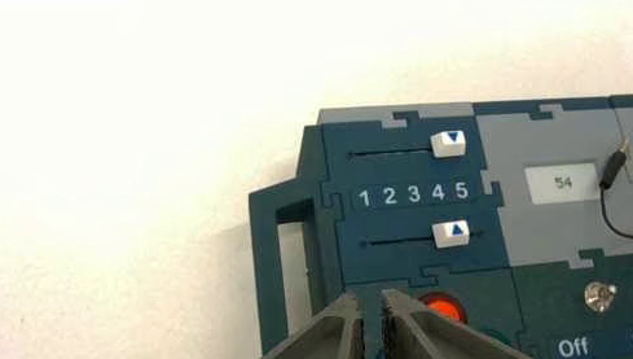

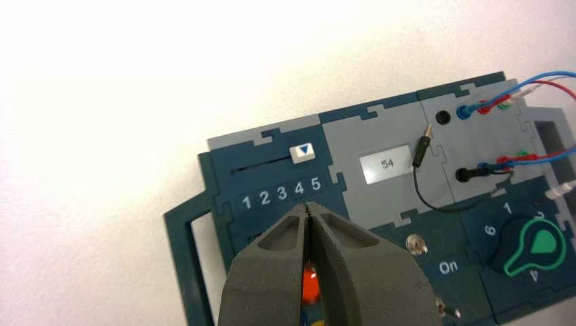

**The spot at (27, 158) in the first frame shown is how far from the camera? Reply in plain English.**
Around 40.5 cm.

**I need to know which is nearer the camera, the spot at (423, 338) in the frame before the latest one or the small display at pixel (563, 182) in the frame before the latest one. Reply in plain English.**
Should be the spot at (423, 338) in the frame before the latest one.

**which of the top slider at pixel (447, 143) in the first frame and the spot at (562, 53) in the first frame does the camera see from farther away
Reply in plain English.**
The spot at (562, 53) in the first frame is farther.

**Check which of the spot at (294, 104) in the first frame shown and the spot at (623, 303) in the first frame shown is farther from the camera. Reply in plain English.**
My answer is the spot at (294, 104) in the first frame shown.

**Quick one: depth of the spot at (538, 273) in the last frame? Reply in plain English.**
Estimated at 26.0 cm.

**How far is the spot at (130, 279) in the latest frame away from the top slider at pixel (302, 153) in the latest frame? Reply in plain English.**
About 22.5 cm apart.

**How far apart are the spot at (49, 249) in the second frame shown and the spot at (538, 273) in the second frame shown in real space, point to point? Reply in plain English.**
About 46.7 cm apart.

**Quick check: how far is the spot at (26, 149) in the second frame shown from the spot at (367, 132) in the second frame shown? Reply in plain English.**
Looks like 35.1 cm.

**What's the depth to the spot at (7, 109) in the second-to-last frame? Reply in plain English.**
The camera is 41.8 cm from the spot at (7, 109) in the second-to-last frame.

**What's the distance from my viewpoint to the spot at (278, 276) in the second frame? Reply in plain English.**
Roughly 7.3 cm from the viewpoint.

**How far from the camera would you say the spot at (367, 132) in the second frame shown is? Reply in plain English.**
Somewhere near 26.4 cm.

